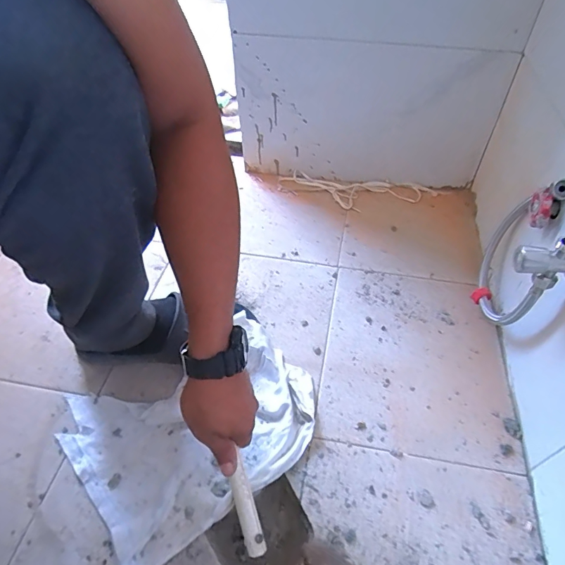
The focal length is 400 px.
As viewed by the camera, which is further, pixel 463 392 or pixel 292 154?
pixel 292 154

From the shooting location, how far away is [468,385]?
1.877 feet

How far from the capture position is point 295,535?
20.15 inches

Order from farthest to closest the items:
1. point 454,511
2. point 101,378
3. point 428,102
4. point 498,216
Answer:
point 498,216 → point 428,102 → point 101,378 → point 454,511

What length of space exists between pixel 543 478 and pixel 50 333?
70.7cm

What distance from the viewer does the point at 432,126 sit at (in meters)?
0.778

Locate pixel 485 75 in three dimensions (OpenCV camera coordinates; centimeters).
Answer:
(35.8, -36.4, 68.0)

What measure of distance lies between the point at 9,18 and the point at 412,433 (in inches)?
22.08

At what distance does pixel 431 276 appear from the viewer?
711 mm

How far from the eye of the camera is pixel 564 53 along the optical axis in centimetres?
63.4

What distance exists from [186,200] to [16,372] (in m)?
0.432

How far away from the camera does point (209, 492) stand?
1.626ft

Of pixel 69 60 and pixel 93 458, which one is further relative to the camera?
pixel 93 458

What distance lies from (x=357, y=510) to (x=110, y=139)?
1.527 ft

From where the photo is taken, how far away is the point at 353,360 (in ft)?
1.985

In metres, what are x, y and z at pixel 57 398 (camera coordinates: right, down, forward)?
(-0.309, 0.159, 0.584)

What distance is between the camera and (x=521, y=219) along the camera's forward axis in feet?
1.879

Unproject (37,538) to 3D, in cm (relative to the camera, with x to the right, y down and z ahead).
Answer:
(-27.1, 28.5, 47.9)

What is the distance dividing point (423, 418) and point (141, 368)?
0.406 metres

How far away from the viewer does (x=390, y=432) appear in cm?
53.6

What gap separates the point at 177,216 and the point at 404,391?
1.288 feet

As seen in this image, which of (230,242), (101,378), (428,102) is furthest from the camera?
(428,102)
